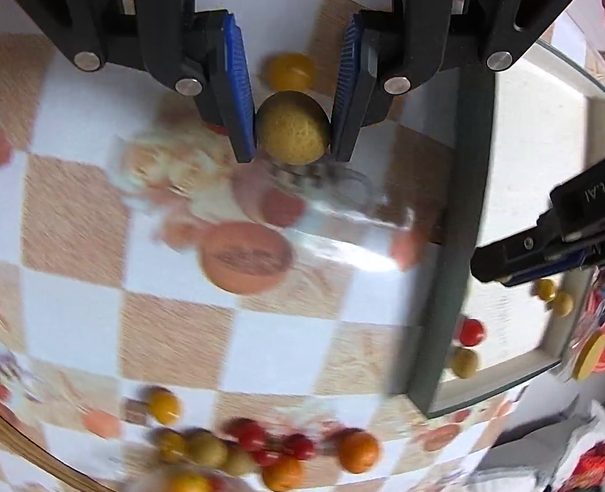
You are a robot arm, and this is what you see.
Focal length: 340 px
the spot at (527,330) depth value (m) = 0.295
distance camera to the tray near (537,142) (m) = 0.225
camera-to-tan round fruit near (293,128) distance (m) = 0.107
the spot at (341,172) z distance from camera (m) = 0.189
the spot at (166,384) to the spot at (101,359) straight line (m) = 0.045
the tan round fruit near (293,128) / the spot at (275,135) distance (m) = 0.006
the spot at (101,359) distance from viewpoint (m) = 0.178
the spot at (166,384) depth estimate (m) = 0.196
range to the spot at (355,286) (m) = 0.214
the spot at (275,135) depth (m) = 0.108
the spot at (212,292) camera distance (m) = 0.187
